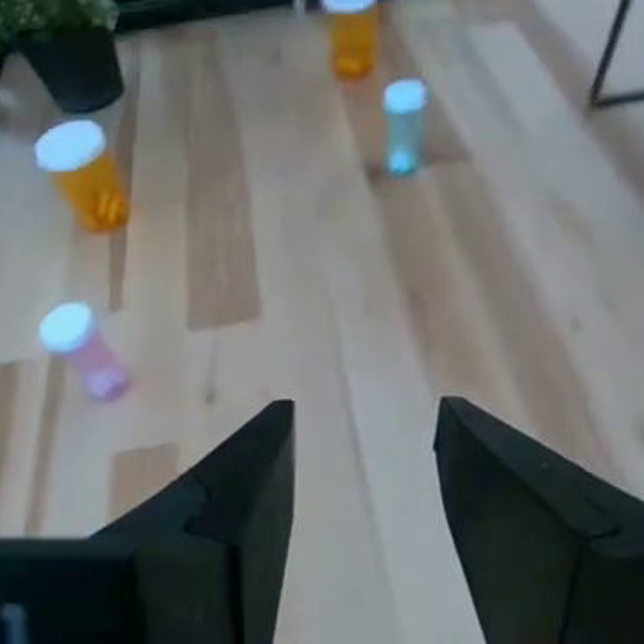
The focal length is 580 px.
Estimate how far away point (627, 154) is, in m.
0.415
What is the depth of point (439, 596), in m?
0.256
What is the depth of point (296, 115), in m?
0.481
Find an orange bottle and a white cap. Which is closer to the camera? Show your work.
Orange bottle: at (351, 70), depth: about 50.1 cm
White cap: at (68, 145), depth: about 37.4 cm
Comparison: 37.4 < 50.1
Closer to the camera: white cap
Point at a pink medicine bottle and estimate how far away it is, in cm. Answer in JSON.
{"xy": [68, 331], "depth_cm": 28.7}
